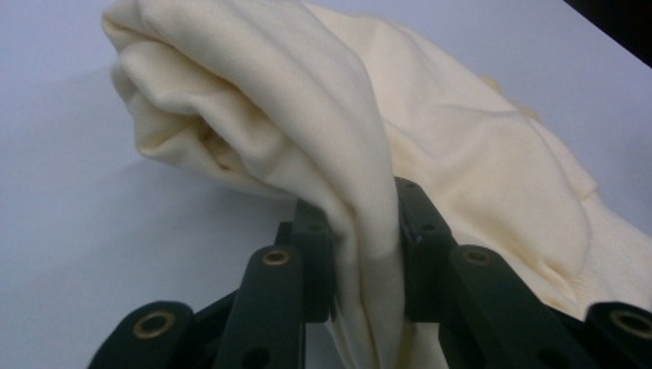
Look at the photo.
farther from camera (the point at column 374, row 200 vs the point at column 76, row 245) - the point at column 76, row 245
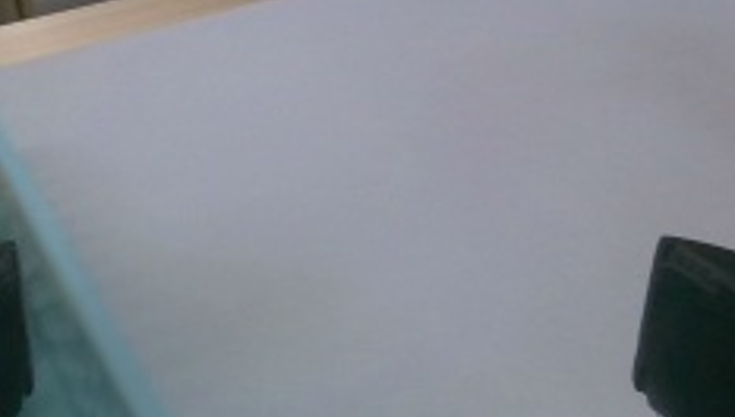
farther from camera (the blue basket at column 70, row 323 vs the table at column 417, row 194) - the table
